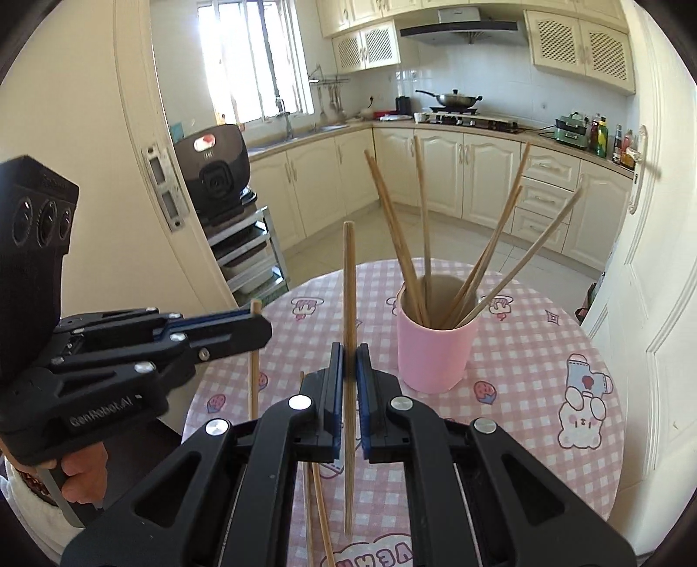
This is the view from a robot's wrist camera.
Compare the depth of the spot at pixel x=228, y=252 and the pink cup located at x=435, y=349; which is closer to the camera? -> the pink cup located at x=435, y=349
In this image, is the round table located at x=544, y=331 over 10 centimetres away from the camera? Write 1 for yes and 0 for no. -> 1
Looking at this photo, what's the depth of the spot at pixel x=431, y=177? -> approximately 184.4 centimetres
Along the viewing direction, how far away is the spot at pixel x=412, y=409? -> approximately 7.6 centimetres
